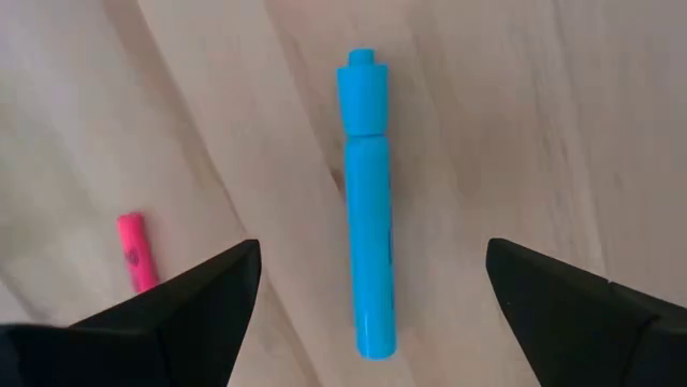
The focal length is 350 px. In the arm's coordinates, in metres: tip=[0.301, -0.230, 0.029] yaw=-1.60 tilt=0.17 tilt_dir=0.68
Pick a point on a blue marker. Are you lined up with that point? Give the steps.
Blue marker: pixel (366, 204)
Where the gripper would land: (380, 230)
Error right in the picture ≈ -0.005 m
Error up in the picture ≈ 0.011 m
Picture right, in the arm's axes = (cos(yaw), sin(yaw)) = (cos(-1.60), sin(-1.60)) = (-0.029, -1.000)
Picture up, in the arm's axes = (-sin(yaw), cos(yaw)) = (1.000, -0.029)
Move = error right * picture right + error up * picture up = -0.005 * (-0.029, -1.000) + 0.011 * (1.000, -0.029) = (0.011, 0.005) m
New position = tip + move = (0.301, -0.230) + (0.011, 0.005) = (0.312, -0.225) m
Length of the move = sqrt(0.011^2 + 0.005^2) = 0.012 m
Lined up (within 0.02 m)? 0.012 < 0.02, so yes
